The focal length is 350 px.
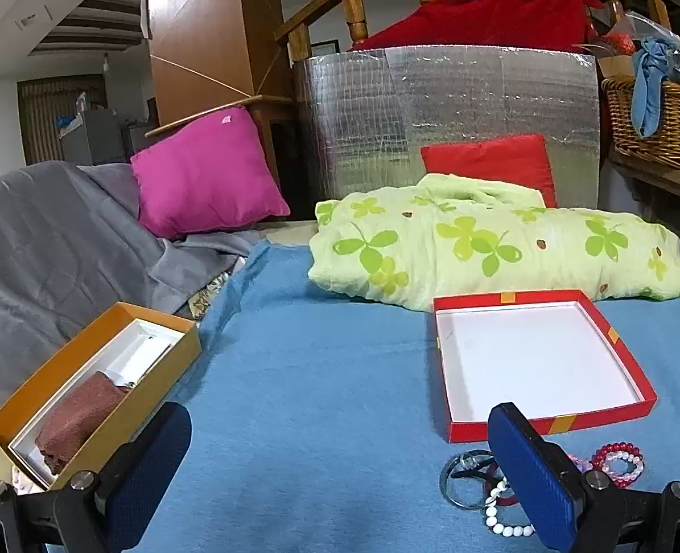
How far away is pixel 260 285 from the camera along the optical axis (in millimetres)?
701

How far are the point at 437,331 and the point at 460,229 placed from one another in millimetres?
197

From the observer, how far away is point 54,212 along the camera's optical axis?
0.58 metres

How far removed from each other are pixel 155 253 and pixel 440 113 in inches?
36.55

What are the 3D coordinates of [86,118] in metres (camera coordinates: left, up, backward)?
(3.025, 1.990, -3.068)

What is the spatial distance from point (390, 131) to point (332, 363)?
873 mm

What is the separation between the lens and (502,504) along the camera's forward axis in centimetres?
23.9

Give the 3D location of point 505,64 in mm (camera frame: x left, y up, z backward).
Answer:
(-524, 692, -878)

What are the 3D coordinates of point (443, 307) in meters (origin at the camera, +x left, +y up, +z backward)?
(-0.167, -0.048, -0.544)

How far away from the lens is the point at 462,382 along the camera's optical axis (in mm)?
394

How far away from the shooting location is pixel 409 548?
223 millimetres

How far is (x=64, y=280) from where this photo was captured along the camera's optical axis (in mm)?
532

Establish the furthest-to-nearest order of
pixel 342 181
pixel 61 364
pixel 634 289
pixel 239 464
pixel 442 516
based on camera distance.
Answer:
pixel 342 181
pixel 634 289
pixel 61 364
pixel 239 464
pixel 442 516

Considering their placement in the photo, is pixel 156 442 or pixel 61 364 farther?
pixel 61 364

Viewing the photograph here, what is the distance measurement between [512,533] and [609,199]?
1.24 m

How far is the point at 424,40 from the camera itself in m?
0.92

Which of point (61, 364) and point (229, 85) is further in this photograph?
point (229, 85)

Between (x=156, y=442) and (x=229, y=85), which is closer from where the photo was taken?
(x=156, y=442)

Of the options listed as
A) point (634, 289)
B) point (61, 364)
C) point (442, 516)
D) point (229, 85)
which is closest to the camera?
point (442, 516)

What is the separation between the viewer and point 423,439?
33.2cm

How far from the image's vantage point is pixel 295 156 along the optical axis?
3.841 feet

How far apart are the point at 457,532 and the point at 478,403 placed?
0.522ft

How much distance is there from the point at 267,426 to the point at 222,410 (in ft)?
0.24
